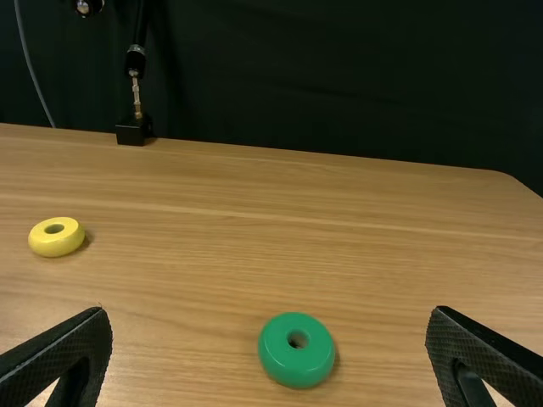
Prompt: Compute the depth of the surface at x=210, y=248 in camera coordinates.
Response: About 0.356 m

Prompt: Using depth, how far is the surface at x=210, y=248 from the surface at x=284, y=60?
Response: About 0.430 m

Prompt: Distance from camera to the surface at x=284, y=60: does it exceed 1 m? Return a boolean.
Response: False

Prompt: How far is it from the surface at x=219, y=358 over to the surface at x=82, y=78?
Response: About 0.636 m

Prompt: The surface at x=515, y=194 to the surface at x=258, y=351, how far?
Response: About 0.531 m

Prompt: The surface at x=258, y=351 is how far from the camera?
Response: About 0.243 m

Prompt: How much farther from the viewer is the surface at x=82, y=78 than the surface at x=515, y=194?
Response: About 0.107 m

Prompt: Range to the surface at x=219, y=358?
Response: About 0.249 m

